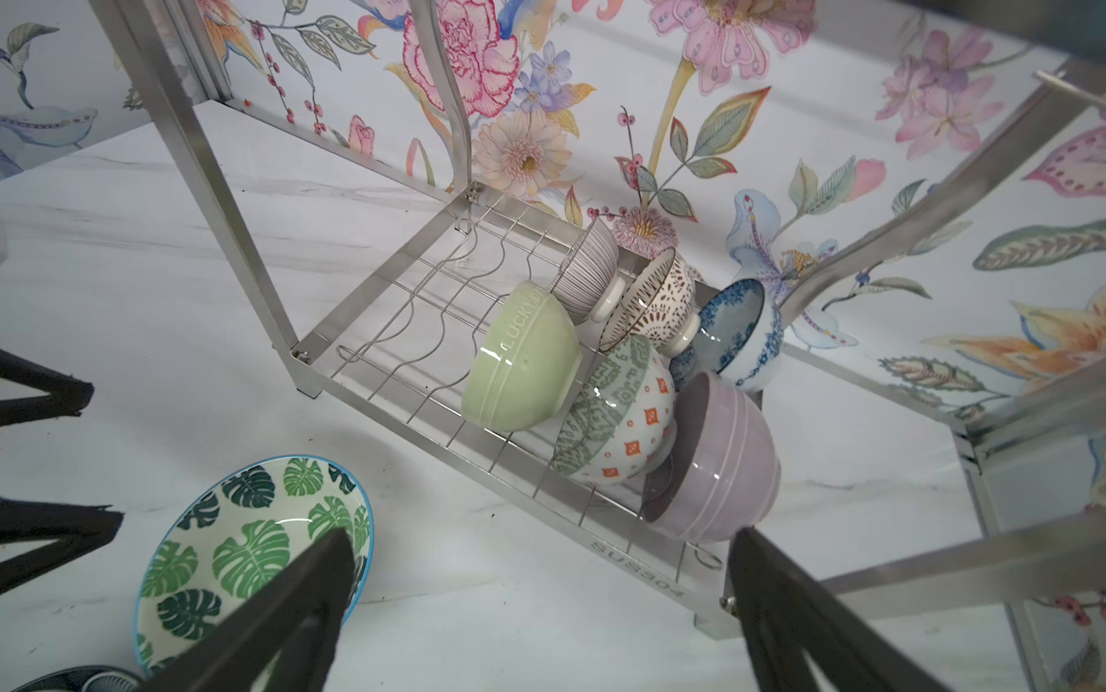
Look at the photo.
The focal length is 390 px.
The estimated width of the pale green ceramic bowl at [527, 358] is 0.069 m.
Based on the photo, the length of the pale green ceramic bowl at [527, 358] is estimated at 0.098 m.
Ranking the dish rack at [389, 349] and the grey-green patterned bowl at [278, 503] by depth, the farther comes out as the dish rack.
